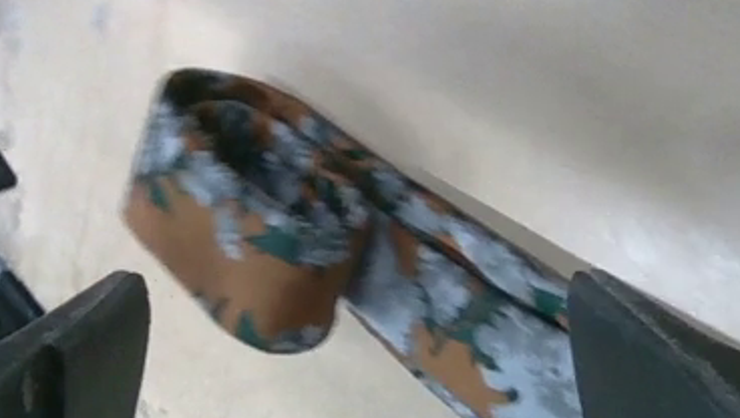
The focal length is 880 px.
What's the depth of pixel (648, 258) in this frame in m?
Around 0.191 m.

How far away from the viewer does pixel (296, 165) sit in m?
Around 0.246 m.

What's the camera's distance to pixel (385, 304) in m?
Around 0.240 m.

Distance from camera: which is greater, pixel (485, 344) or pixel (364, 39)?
Pixel (364, 39).

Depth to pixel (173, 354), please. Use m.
Around 0.370 m.

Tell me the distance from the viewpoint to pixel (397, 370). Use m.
Around 0.262 m.

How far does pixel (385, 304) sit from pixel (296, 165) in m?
Around 0.046 m.

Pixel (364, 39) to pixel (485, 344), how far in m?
Around 0.093 m.

